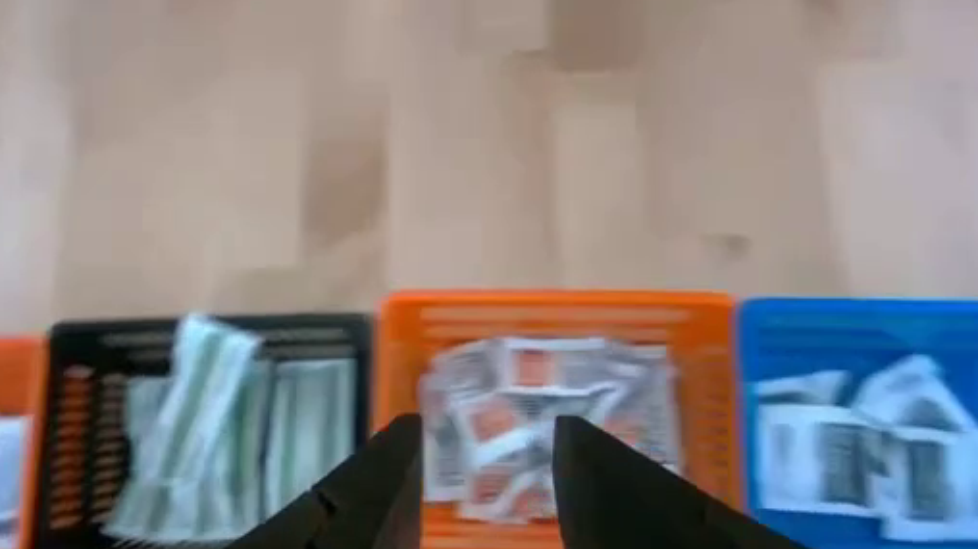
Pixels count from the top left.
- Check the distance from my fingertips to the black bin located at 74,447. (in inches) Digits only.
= 9.8
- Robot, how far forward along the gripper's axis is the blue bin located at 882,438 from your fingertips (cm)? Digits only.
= 15.3
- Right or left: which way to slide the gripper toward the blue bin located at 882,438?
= right
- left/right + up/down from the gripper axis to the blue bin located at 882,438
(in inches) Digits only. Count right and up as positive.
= 7.8, -3.3
